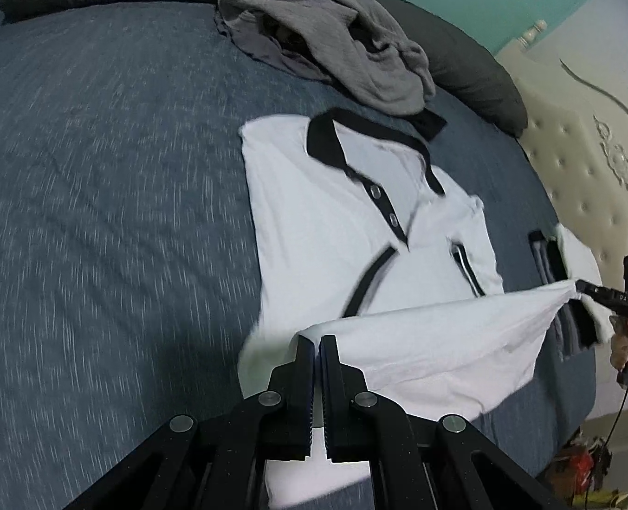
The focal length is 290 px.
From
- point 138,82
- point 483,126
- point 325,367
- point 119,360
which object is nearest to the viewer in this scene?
point 325,367

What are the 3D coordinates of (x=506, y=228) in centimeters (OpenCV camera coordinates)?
(46.3, -6.9, 57.7)

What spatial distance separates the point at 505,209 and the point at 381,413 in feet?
2.46

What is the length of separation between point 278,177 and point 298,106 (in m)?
0.16

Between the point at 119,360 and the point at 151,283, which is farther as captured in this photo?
the point at 151,283

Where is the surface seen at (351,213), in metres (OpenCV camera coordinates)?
(0.044, -0.049, 0.335)

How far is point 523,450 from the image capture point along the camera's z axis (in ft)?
1.08

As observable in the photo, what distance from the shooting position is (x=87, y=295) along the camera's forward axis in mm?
175

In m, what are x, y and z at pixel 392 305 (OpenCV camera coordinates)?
(0.089, 0.057, 0.313)

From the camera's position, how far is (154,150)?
9.89 inches

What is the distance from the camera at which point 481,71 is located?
67.5 centimetres

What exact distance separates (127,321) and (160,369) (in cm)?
4.5

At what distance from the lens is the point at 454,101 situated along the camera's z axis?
745 mm

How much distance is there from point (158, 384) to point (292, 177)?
0.24 m

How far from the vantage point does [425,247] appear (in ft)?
1.24

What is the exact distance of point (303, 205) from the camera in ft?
0.99

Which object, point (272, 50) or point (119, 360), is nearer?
point (119, 360)

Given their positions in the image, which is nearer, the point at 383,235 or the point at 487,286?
the point at 383,235

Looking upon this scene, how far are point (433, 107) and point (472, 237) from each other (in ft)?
1.37

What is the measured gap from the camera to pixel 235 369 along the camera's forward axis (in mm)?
215

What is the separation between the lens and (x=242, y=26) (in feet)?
1.22

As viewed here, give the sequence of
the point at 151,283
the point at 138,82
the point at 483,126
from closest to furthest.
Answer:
1. the point at 151,283
2. the point at 138,82
3. the point at 483,126

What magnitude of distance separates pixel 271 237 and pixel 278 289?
51mm
